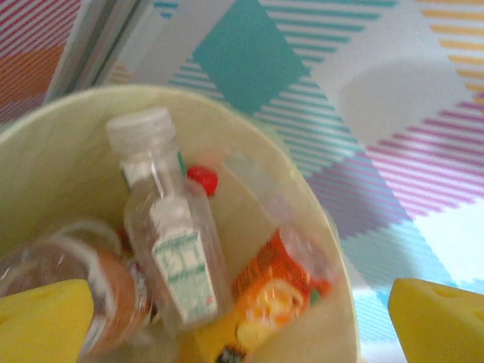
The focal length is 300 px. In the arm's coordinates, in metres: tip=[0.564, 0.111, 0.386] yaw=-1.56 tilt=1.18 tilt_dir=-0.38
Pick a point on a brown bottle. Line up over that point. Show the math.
Brown bottle: pixel (99, 287)
Spot straight below the gripper: (110, 327)
Error right in the image ≈ -0.012 m
Error up in the image ≈ 0.017 m
Image right, in the arm's axes = (cos(yaw), sin(yaw)) = (cos(-1.56), sin(-1.56)) = (0.011, -1.000)
Image up, in the arm's axes = (-sin(yaw), cos(yaw)) = (1.000, 0.011)
Move = error right × image right + error up × image up = -0.012 × (0.011, -1.000) + 0.017 × (1.000, 0.011) = (0.017, 0.012) m
New position = tip + move = (0.564, 0.111) + (0.017, 0.012) = (0.581, 0.123) m
Length of the move = √(0.017² + 0.012²) = 0.021 m
Lined up before the move (within 0.02 m)? 0.021 ≥ 0.02, so no
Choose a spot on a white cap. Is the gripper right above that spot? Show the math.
White cap: pixel (141, 129)
Spot straight below the gripper: (110, 327)
Error right in the image ≈ -0.018 m, after correcting for the viewing angle (in raw pixels, the point is right of the landing spot)
Error up in the image ≈ 0.105 m
Image right, in the arm's axes = (cos(yaw), sin(yaw)) = (cos(-1.56), sin(-1.56)) = (0.011, -1.000)
Image up, in the arm's axes = (-sin(yaw), cos(yaw)) = (1.000, 0.011)
Move = error right × image right + error up × image up = -0.018 × (0.011, -1.000) + 0.105 × (1.000, 0.011) = (0.105, 0.019) m
New position = tip + move = (0.564, 0.111) + (0.105, 0.019) = (0.669, 0.130) m
Length of the move = √(0.105² + 0.019²) = 0.107 m
Lined up (within 0.02 m)? 0.107 ≥ 0.02, so no
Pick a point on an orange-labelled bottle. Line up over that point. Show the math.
Orange-labelled bottle: pixel (280, 280)
Spot straight below the gripper: (110, 327)
Error right in the image ≈ 0.109 m
Error up in the image ≈ 0.038 m
Image right, in the arm's axes = (cos(yaw), sin(yaw)) = (cos(-1.56), sin(-1.56)) = (0.011, -1.000)
Image up, in the arm's axes = (-sin(yaw), cos(yaw)) = (1.000, 0.011)
Move = error right × image right + error up × image up = 0.109 × (0.011, -1.000) + 0.038 × (1.000, 0.011) = (0.039, -0.109) m
New position = tip + move = (0.564, 0.111) + (0.039, -0.109) = (0.603, 0.002) m
Length of the move = √(0.039² + (-0.109)²) = 0.116 m
Lined up before the move (within 0.02 m)? 0.116 ≥ 0.02, so no
